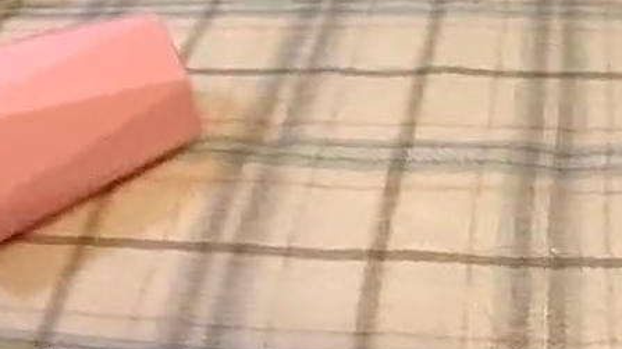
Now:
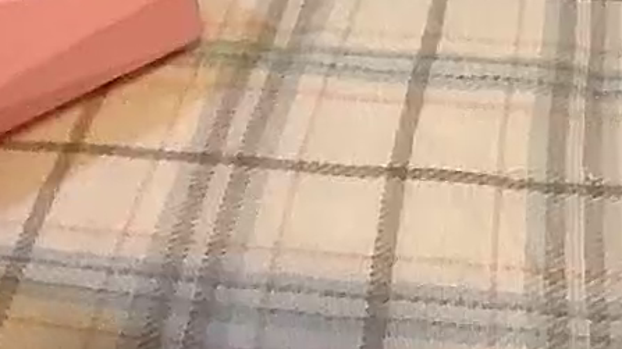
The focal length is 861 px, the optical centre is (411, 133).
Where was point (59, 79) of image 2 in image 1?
[71, 179]
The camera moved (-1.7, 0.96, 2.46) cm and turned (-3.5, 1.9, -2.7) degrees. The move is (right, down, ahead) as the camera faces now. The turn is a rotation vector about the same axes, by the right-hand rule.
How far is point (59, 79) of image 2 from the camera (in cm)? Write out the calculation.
Match in image 1: (71, 179)
Lens distortion: too large to triangulate
Depth: about 23.6 cm
